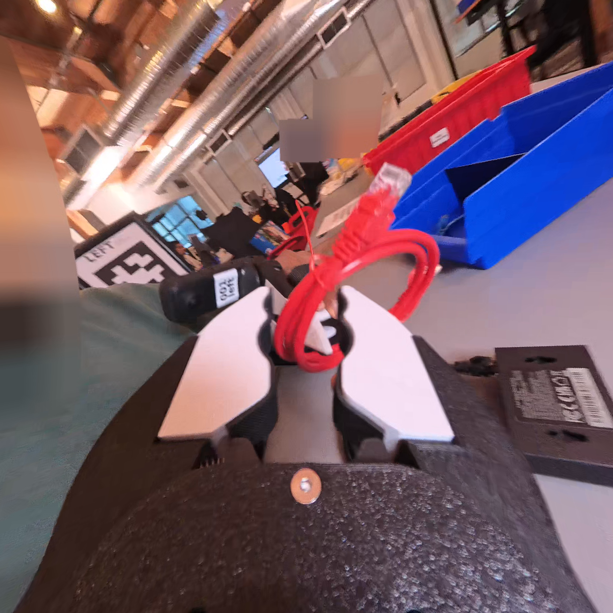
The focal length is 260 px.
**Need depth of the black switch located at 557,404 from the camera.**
15.9 centimeters

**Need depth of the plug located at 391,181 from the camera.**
11.2 centimeters

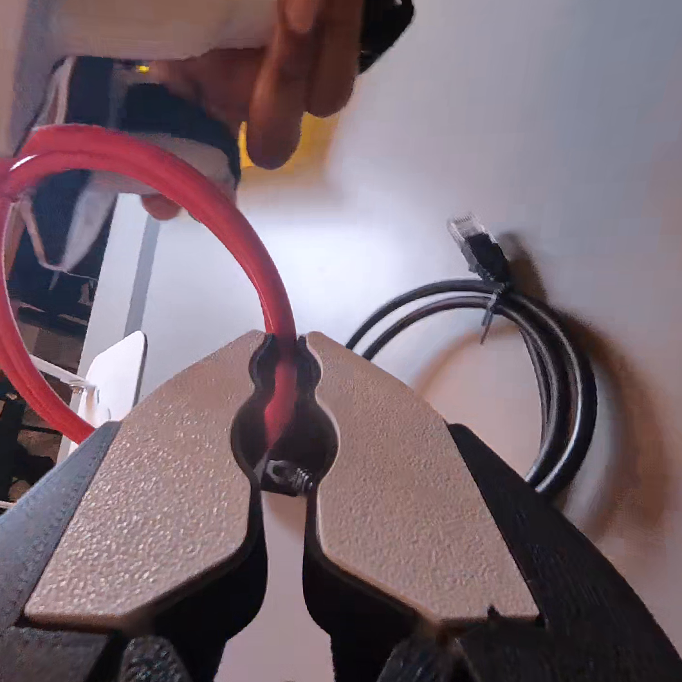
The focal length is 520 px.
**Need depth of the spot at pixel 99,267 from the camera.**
215.6 centimeters

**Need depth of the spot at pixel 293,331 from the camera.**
13.3 centimeters

